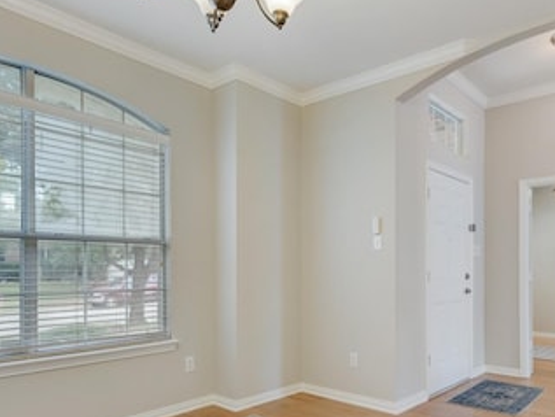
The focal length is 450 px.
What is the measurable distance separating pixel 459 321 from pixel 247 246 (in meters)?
2.23

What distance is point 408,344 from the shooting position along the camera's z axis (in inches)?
138

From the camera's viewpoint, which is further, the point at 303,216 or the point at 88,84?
the point at 303,216

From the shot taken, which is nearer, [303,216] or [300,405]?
[300,405]

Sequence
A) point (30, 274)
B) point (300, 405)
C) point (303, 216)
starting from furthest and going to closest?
point (303, 216) → point (300, 405) → point (30, 274)

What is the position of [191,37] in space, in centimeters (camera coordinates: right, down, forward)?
(-56, -116, 347)

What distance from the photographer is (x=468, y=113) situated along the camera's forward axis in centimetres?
464

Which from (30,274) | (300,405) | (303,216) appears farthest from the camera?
(303,216)

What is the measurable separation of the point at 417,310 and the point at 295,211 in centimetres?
144

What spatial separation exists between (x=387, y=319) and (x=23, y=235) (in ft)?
8.43

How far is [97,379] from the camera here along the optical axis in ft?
10.3

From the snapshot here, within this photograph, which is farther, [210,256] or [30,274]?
[210,256]

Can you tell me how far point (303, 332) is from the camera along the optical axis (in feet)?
13.4

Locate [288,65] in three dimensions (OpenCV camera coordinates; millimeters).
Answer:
(120, -1102, 3802)

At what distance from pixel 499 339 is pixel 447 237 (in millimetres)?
1369

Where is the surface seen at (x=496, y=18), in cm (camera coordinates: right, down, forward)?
(142, -119, 292)

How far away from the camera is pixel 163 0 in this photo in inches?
119

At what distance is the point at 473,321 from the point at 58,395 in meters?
3.73

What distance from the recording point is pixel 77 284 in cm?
321

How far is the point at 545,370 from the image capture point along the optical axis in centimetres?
444

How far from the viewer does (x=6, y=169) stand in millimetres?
2977

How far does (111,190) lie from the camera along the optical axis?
344cm

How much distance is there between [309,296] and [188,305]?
42.7 inches
